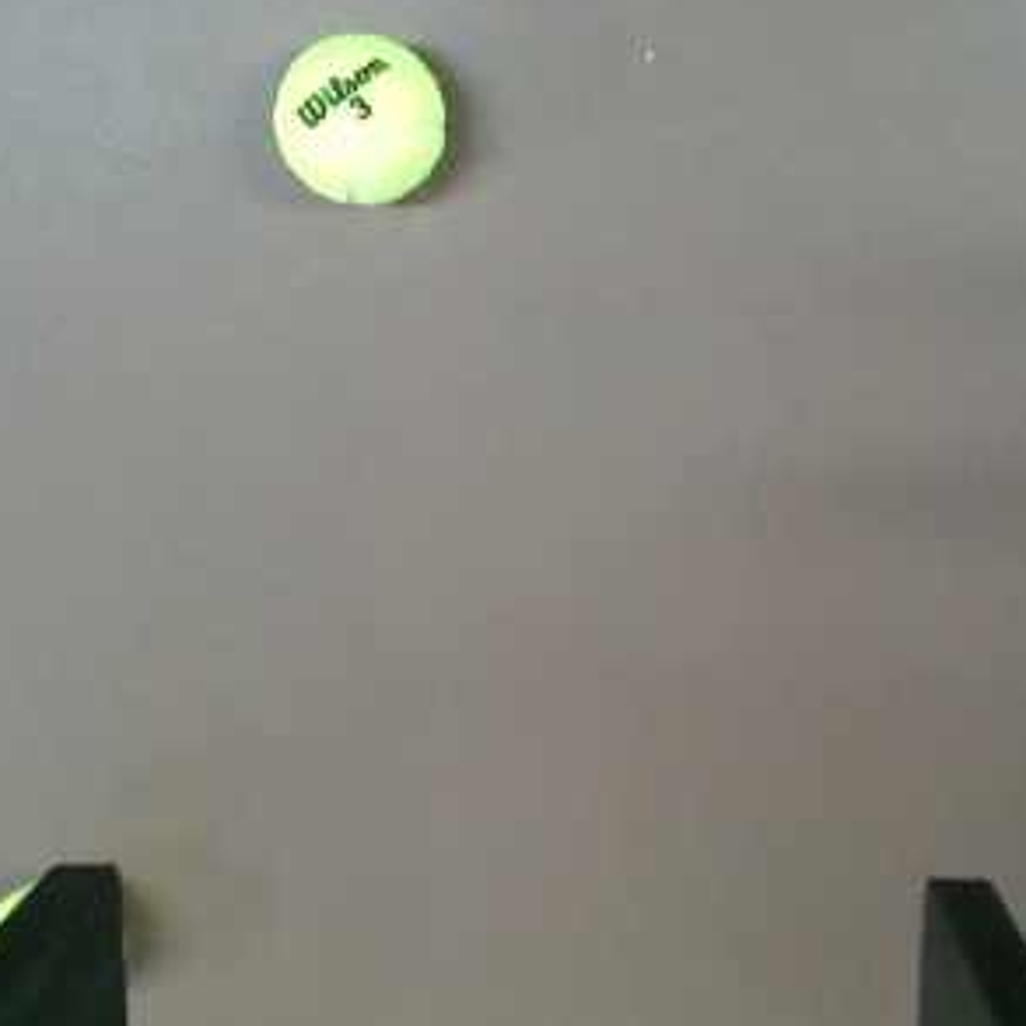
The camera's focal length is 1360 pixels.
Query: I'm curious how wide the Wilson ball at pixel (x=355, y=120) is. I need it in mm.
Result: 70 mm.
